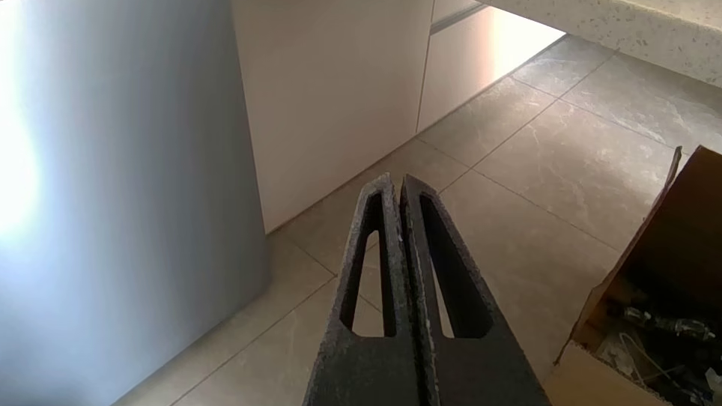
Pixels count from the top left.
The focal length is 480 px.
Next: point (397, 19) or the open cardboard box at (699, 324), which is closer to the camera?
the open cardboard box at (699, 324)

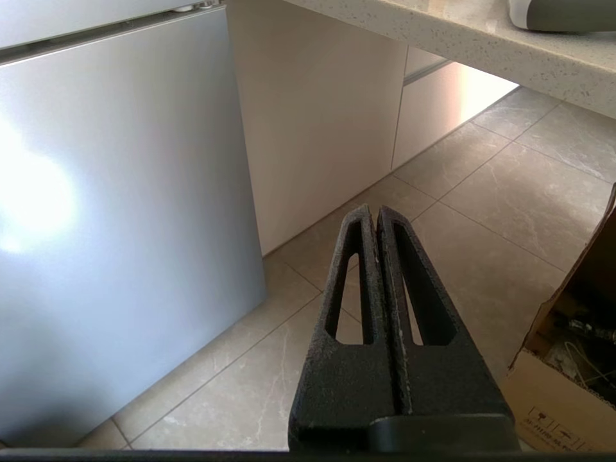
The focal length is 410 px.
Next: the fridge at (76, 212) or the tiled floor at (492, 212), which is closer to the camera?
the fridge

